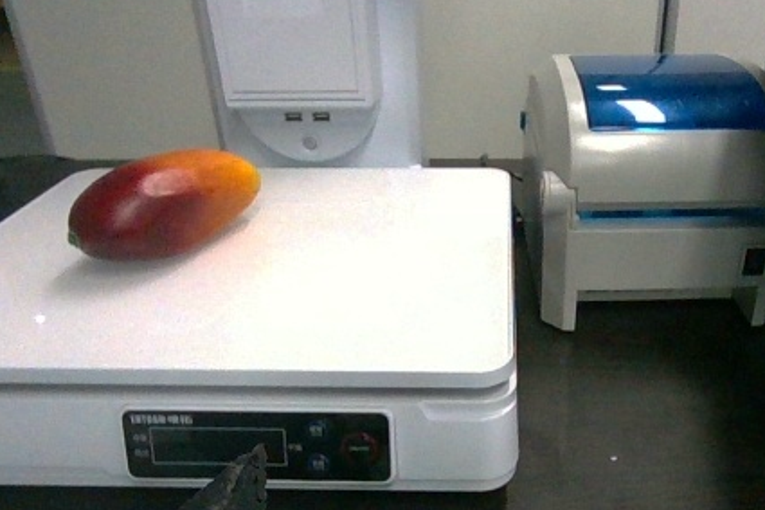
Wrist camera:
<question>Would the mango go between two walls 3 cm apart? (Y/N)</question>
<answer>N</answer>
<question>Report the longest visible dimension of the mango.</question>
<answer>Roughly 11.2 cm.</answer>
